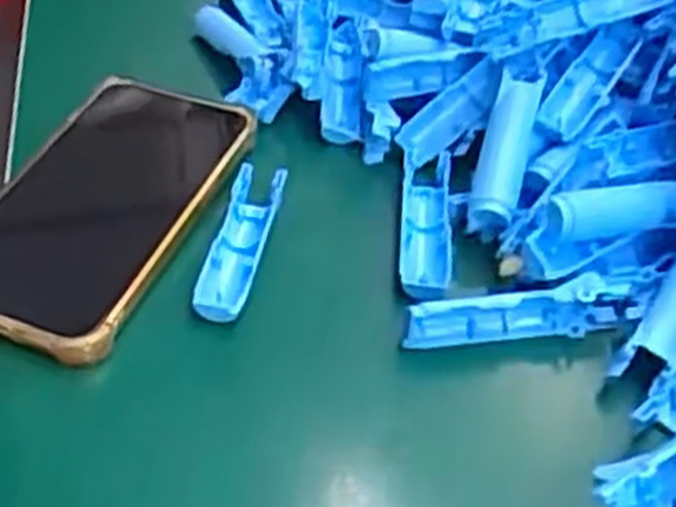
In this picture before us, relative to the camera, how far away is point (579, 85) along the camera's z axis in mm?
445

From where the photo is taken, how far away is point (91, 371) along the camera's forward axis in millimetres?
357

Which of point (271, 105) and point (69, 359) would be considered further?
point (271, 105)

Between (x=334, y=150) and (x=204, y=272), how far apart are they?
0.105 m

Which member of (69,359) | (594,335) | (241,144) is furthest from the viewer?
(241,144)

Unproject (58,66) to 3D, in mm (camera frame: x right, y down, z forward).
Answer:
(-317, -212, 1165)

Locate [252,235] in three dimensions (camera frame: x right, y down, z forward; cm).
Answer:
(-3.3, -0.7, 40.4)

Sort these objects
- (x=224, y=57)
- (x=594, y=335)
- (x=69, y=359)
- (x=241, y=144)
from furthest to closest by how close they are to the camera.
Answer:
(x=224, y=57)
(x=241, y=144)
(x=594, y=335)
(x=69, y=359)

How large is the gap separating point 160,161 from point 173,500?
13.9 cm

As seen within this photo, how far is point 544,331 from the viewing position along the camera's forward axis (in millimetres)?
383

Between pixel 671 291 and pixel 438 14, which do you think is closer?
pixel 671 291

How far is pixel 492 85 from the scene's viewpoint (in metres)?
0.449

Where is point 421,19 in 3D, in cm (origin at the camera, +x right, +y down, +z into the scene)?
(3.7, -10.6, 48.0)

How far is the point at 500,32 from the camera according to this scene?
45.2cm

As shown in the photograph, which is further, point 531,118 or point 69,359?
point 531,118

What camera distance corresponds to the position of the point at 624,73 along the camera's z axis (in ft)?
1.468

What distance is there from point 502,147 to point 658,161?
0.060 meters

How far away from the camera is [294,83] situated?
463 mm

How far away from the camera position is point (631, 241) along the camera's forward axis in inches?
15.85

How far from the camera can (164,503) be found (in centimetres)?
35.0

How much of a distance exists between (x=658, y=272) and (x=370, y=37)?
0.527 ft

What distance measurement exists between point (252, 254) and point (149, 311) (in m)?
0.045

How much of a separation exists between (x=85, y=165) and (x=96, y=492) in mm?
136
